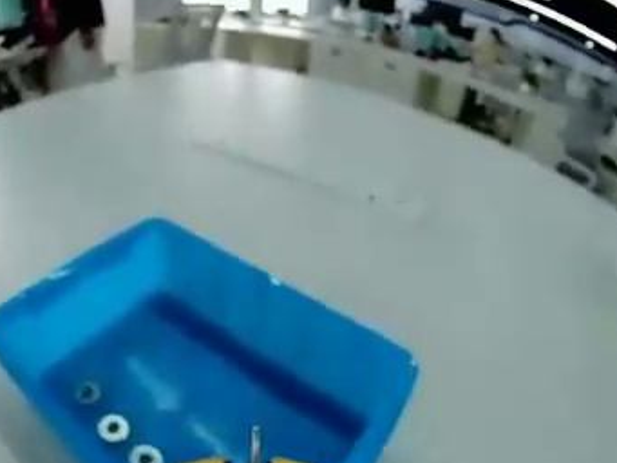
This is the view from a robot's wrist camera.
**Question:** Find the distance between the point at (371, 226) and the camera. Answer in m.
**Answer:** 0.354

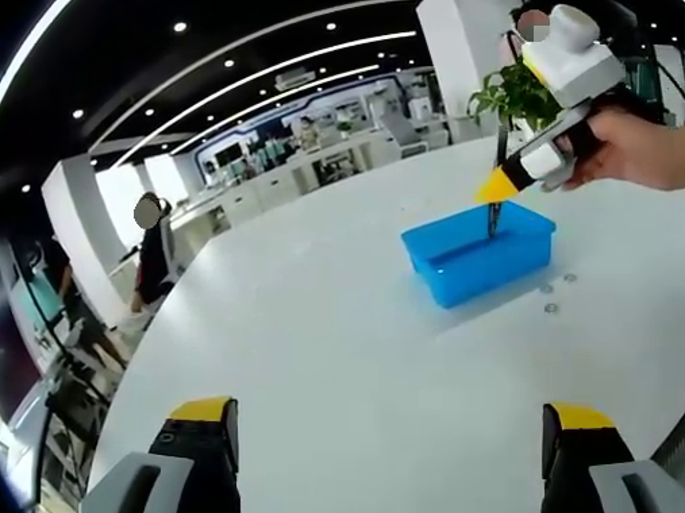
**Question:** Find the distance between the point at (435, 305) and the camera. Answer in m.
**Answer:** 0.307

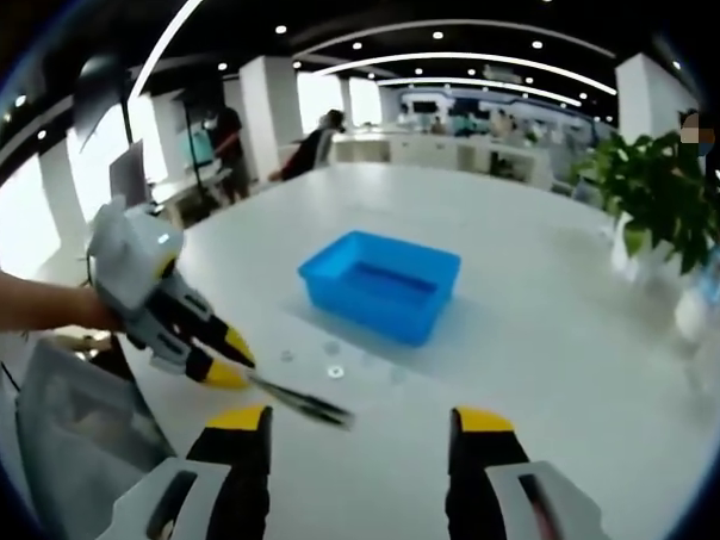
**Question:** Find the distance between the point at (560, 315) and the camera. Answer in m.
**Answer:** 0.262

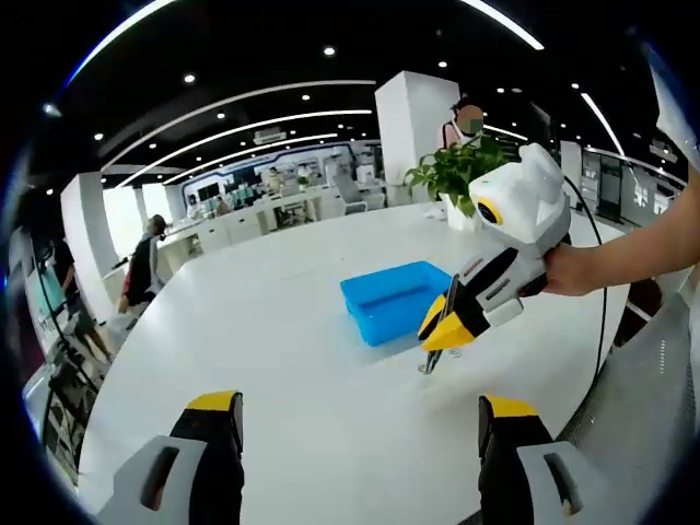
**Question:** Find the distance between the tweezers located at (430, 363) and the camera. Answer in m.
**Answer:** 0.231

